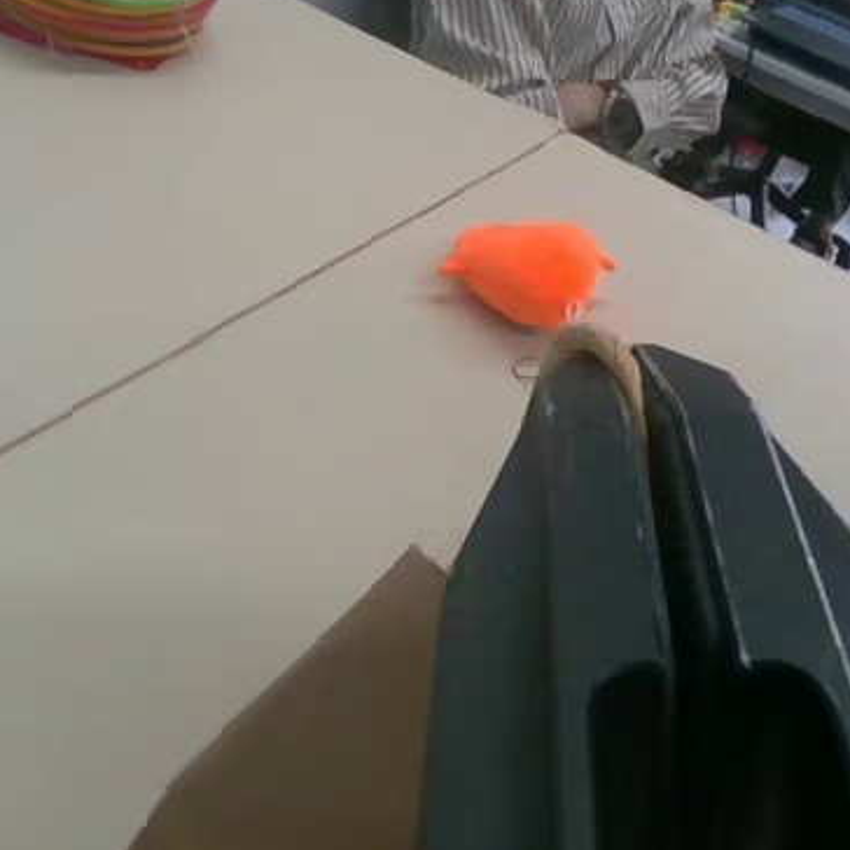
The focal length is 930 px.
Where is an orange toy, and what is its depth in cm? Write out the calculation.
Position in the image: (533, 269)
Edges: (477, 226), (589, 303)
Size in the image = sqrt((589 - 477)^2 + (303 - 226)^2) = 136 px
True size: about 7.8 cm
Depth = focal length * true size / size in the image = 930 * 7.8 / 136 = 53.3 cm
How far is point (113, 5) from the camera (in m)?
0.650
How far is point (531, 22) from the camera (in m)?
1.036
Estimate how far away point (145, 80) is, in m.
0.678
